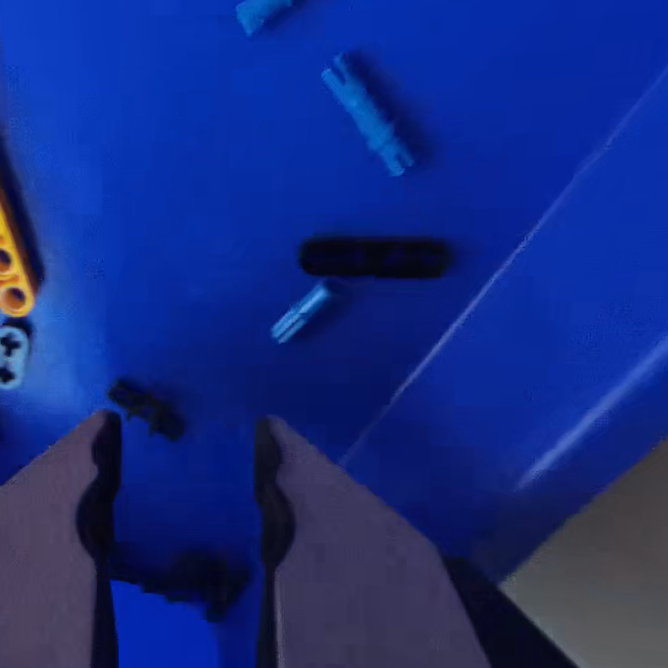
- please estimate depth for the small black link at column 146, row 406
Report lengths in mm.
- ~156 mm.
- Distance between the bin at column 258, row 129 and the point at column 644, row 486 please
Report lengths in mm.
- ~142 mm.
- Which of the point at column 572, row 638 and the bin at column 258, row 129 is the camera farther from?
- The point at column 572, row 638.
- How far from the camera would you say the point at column 4, row 435 is, in mm?
- ~155 mm.
- what's the real distance the point at column 4, row 435 to the small black link at column 146, row 406
Report lengths in mm.
- ~37 mm.
- Compute the depth of the point at column 291, row 561 in camera coordinates. Report lengths in mm.
- ~90 mm.
- Along the camera's optical axis, how much farther is the point at column 659, row 498 than the point at column 422, row 58, in mm?
- ~63 mm.
